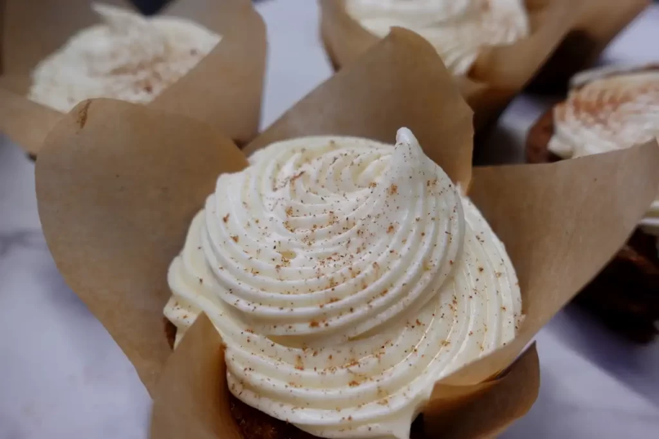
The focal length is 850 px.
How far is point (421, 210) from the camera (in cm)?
16.9
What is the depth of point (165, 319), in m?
0.179
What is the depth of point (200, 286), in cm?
17.3
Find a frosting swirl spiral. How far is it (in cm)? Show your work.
Pixel: (344, 284)
Edges: (177, 257), (520, 310)
Size in pixels = √((520 - 177)² + (310 - 257)²) = 347 px
True size ≈ 6.8 cm
Distance = focal length × true size / size in pixels = 850 × 6.8 / 347 = 16.7 cm
